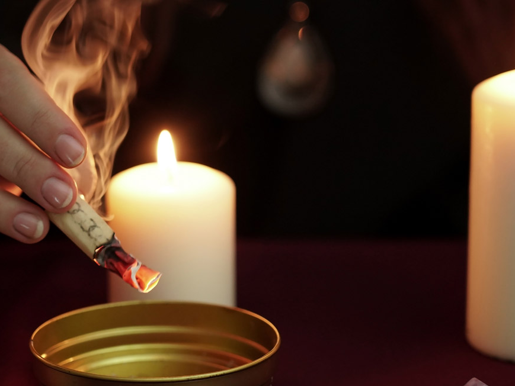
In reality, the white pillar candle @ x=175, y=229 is 6.8 cm wide.
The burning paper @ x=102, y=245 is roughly 1.4 cm across.
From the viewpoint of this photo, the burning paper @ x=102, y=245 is 43.6 cm away.
